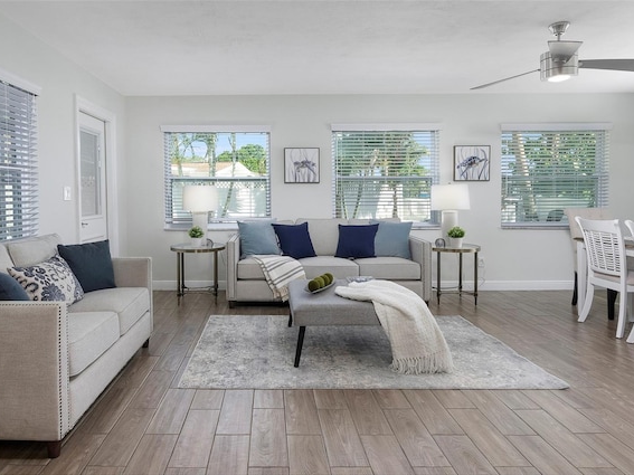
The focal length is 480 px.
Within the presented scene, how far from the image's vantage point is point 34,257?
3.00 m

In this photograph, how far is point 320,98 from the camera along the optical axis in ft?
19.2

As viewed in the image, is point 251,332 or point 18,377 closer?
point 18,377

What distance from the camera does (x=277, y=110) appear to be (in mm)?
5848

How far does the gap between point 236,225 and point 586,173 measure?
4.44m

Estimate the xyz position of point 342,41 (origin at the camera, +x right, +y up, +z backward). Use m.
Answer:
(0.21, 1.59, -3.88)

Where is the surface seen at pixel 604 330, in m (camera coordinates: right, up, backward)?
(2.46, -0.79, -4.13)

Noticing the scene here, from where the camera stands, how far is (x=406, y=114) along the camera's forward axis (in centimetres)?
590

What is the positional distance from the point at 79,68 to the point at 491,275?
16.9 ft

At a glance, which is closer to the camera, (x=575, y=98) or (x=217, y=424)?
(x=217, y=424)

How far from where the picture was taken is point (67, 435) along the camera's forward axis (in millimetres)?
2220

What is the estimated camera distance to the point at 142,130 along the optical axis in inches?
229

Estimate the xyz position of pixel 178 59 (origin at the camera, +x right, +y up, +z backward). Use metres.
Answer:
(-1.26, 1.62, -4.33)

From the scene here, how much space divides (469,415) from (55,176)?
364cm

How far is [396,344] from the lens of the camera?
10.1ft

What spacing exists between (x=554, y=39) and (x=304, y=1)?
7.01 ft

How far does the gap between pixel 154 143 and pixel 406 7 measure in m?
3.72

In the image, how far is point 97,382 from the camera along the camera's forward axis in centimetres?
245

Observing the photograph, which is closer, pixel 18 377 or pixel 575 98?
pixel 18 377

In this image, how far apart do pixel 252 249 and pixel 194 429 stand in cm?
298

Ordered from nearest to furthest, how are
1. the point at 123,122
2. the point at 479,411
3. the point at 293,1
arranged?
the point at 479,411, the point at 293,1, the point at 123,122

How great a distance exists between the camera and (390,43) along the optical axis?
3.93m

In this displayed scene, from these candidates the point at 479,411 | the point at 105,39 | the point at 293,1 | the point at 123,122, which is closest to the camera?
the point at 479,411
